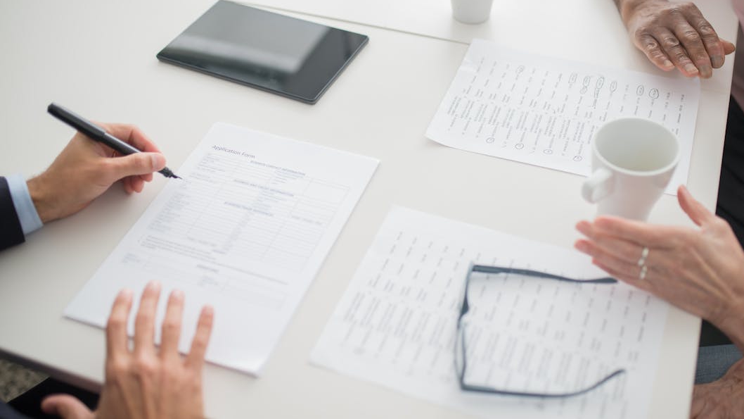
What's the camera depth reading for the white cup located at <630, 166>? No need to be exact. 30 in
What's the grasp width for the white cup located at <630, 166>? No need to be exact. 3 in
Verify: width of the black eyeglasses > 3 in? Write 1 for yes and 0 for no. 1
The black pen located at <98, 133> — how long is it? No need to be exact. 5 in
Compute the depth of the black eyeglasses in camera coordinates. No need to be exact. 27 in
Is the black tablet or is the black pen located at <98, 133> the farther one from the camera? the black tablet
